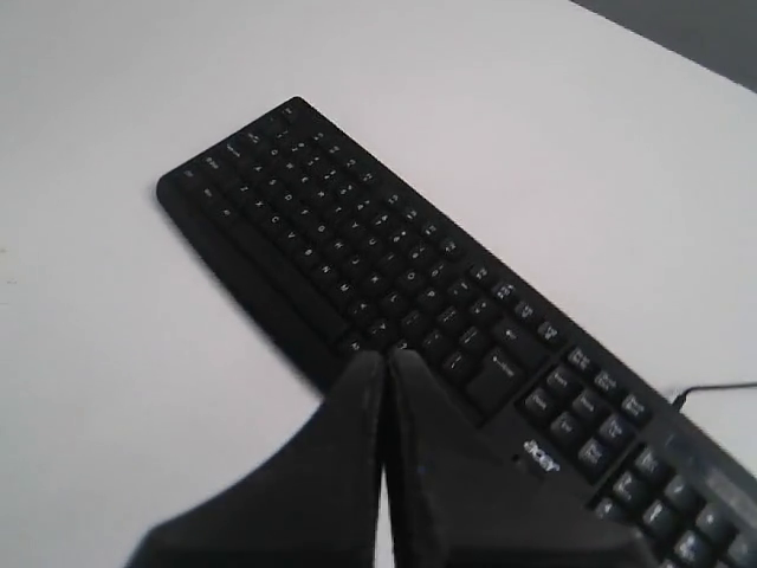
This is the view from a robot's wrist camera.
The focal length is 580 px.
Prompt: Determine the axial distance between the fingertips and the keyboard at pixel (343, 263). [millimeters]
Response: I'd say 266 millimeters.

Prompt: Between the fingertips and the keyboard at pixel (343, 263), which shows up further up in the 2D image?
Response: The keyboard at pixel (343, 263) is further up in the 2D image.

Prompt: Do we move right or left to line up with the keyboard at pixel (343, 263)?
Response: Left for the keyboard at pixel (343, 263).

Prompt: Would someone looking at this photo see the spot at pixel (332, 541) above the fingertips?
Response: No.

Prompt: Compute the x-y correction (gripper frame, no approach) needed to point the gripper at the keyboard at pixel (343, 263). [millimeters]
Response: You'd move 21 millimeters to the left and 65 millimeters down.

